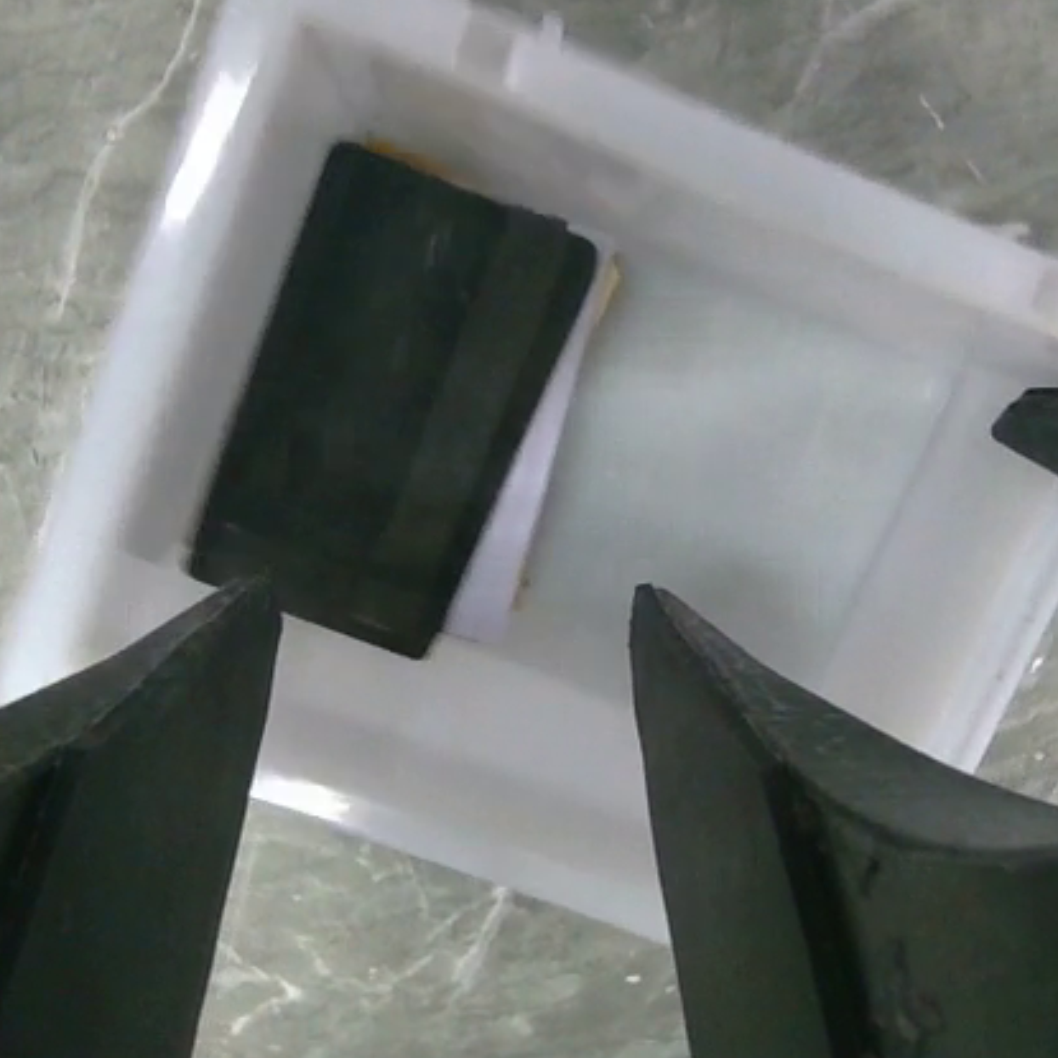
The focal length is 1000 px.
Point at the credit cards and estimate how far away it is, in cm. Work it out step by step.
Pixel: (391, 391)
Edge pixels: (307, 620), (469, 194)
Span in pixels = sqrt((469 - 307)**2 + (620 - 194)**2) = 456 px
Real span ~ 9.1 cm
Depth = focal length * real span / span in pixels = 1000 * 9.1 / 456 = 20.0 cm
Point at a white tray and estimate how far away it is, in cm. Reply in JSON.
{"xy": [799, 200], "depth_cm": 14.3}
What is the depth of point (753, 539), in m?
0.238
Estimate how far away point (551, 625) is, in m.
0.244
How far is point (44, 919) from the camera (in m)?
0.074
